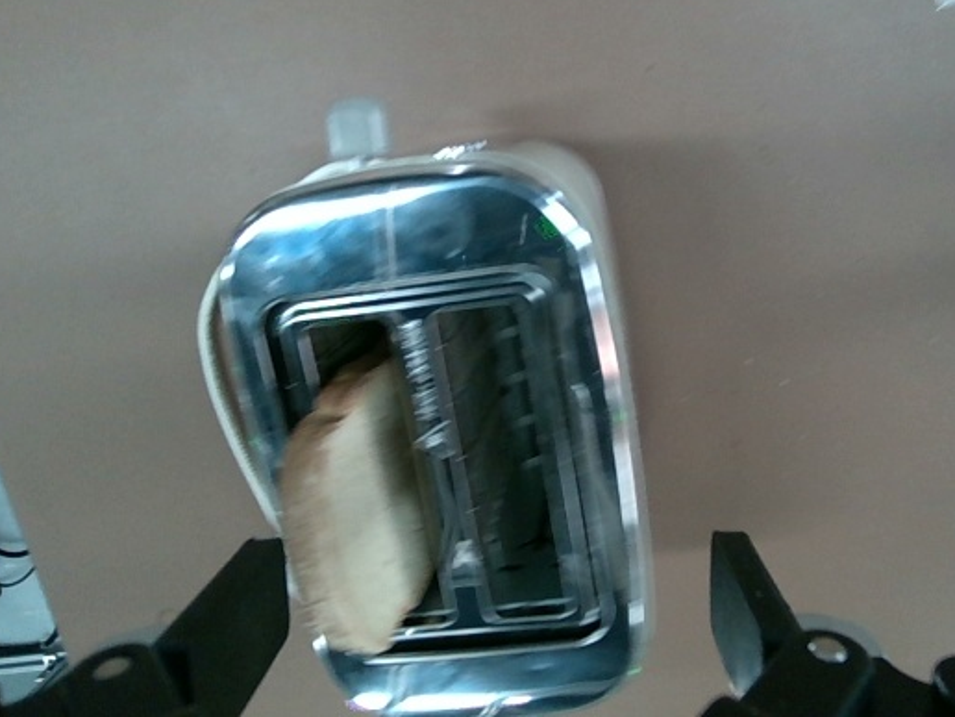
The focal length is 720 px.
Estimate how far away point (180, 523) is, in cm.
51.2
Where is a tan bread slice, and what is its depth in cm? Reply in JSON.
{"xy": [354, 536], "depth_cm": 26.4}
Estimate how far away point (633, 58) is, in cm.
41.8
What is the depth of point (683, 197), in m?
0.435
